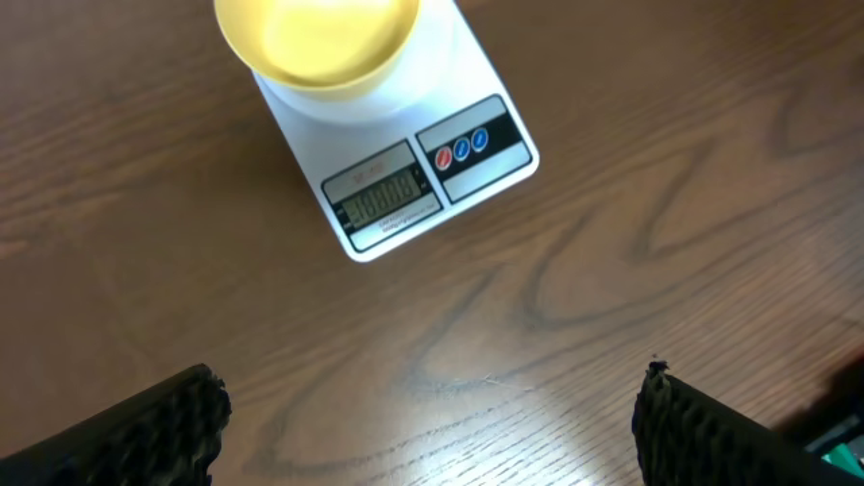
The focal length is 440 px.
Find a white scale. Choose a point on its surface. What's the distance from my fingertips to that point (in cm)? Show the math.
Where the fingertips would meet: at (431, 398), depth ≈ 9.5 cm
White scale: at (412, 150), depth ≈ 30.2 cm
Forward = object depth − fingertip depth = 30.2 − 9.5 = 20.7 cm
Right of the fingertips ≈ -1.5 cm
Down from the fingertips ≈ -9.7 cm
Distance = √(forward² + right² + down²) = √(20.7² + (-1.5)² + (-9.7)²) = 22.9 cm
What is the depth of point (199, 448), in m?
0.09
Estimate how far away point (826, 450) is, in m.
0.29
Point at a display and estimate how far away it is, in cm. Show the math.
Pixel: (394, 191)
Edge pixels: (348, 215), (414, 181)
Apparent size = √((414 − 348)² + (215 − 181)²) = 74 px
Real size ≈ 5.1 cm
Depth = focal length × real size ÷ apparent size = 440 × 5.1 ÷ 74 = 30.3 cm
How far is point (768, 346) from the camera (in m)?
0.32
